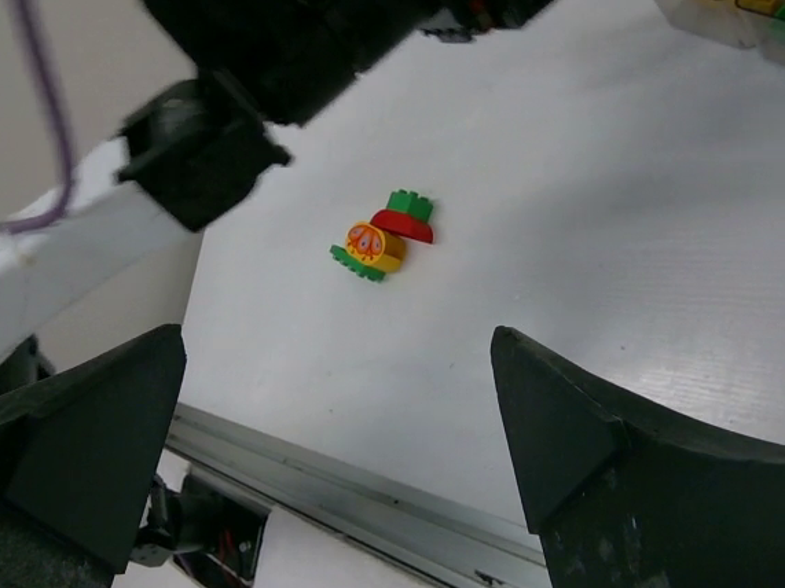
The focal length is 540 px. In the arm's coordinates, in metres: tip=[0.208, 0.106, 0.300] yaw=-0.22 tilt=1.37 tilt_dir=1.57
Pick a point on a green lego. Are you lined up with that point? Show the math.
Green lego: at (414, 204)
Going straight down, the gripper lands at: (695, 427)
Gap right in the image ≈ -0.189 m
Gap up in the image ≈ 0.223 m
Image right, in the arm's axes = (cos(yaw), sin(yaw)) = (cos(-0.22), sin(-0.22)) = (0.976, -0.218)
Image up, in the arm's axes = (-sin(yaw), cos(yaw)) = (0.218, 0.976)
Move = gap right · image right + gap up · image up = -0.189 · (0.976, -0.218) + 0.223 · (0.218, 0.976) = (-0.136, 0.259) m
Target = tip + move = (0.208, 0.106) + (-0.136, 0.259) = (0.072, 0.365) m
Length of the move = √((-0.136)² + 0.259²) = 0.293 m
Lined up (within 0.02 m)? 0.293 ≥ 0.02, so no
